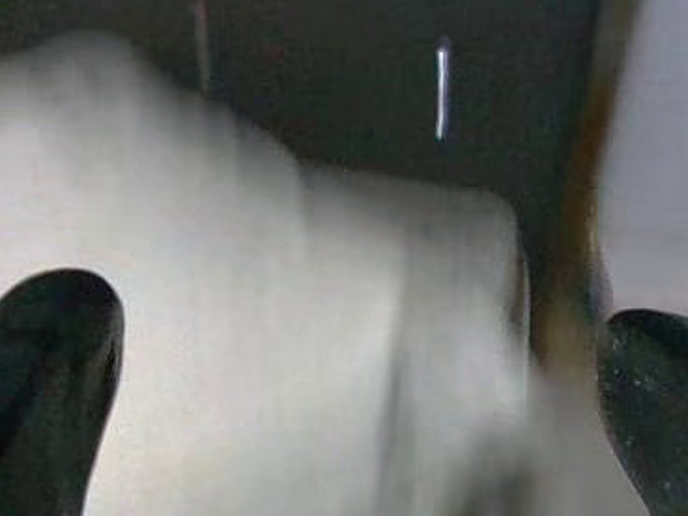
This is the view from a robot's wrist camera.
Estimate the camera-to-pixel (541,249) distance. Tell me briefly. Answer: In this image, the depth of pixel (541,249) is roughly 866mm.
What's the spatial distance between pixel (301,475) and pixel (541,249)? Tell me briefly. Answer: Pixel (541,249) lies at a distance from pixel (301,475) of about 512mm.
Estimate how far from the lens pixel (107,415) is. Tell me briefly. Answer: From where the picture was taken, pixel (107,415) is about 97mm away.
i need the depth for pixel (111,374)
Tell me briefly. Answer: The estimated depth of pixel (111,374) from the camera is 98mm.
